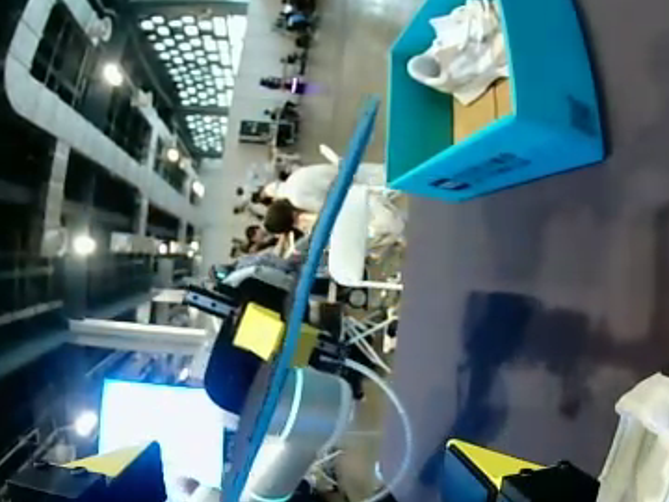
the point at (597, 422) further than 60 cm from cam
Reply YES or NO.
NO.

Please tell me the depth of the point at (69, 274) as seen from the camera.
Depth: 571.6 cm.

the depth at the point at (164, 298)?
Looks like 693.3 cm.

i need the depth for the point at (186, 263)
It's 725.7 cm away.

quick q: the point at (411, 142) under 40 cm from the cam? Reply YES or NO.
NO.

